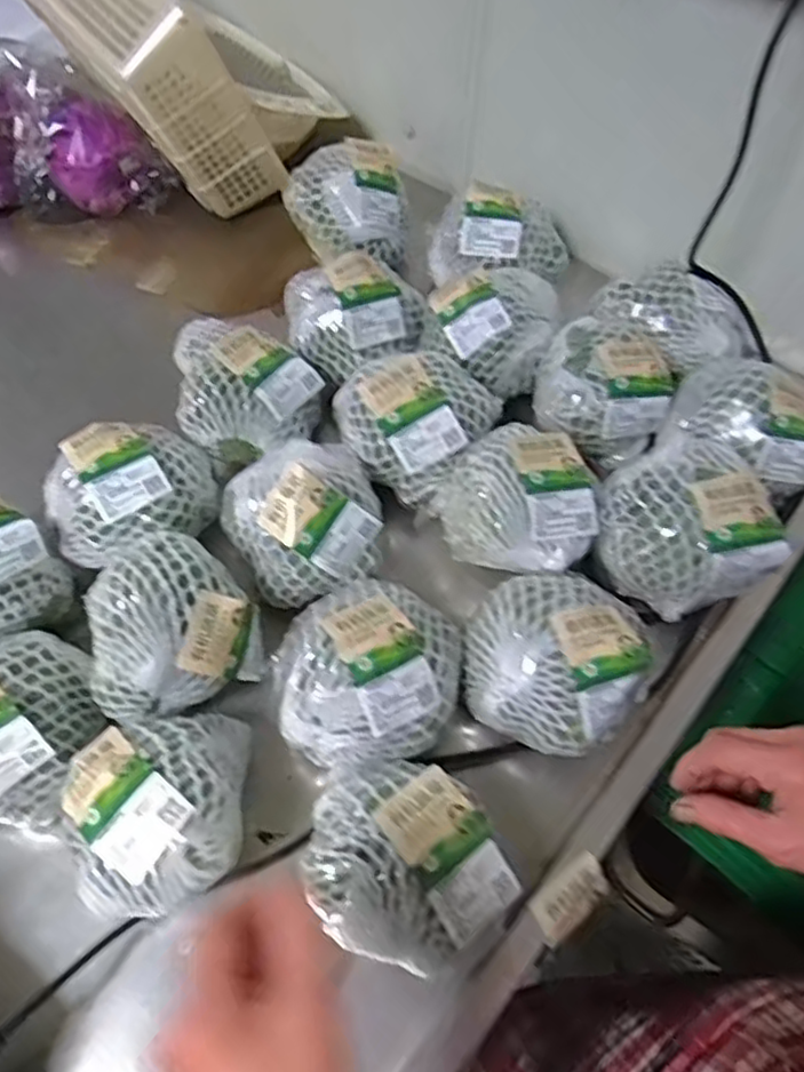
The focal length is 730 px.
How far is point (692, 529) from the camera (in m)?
0.521
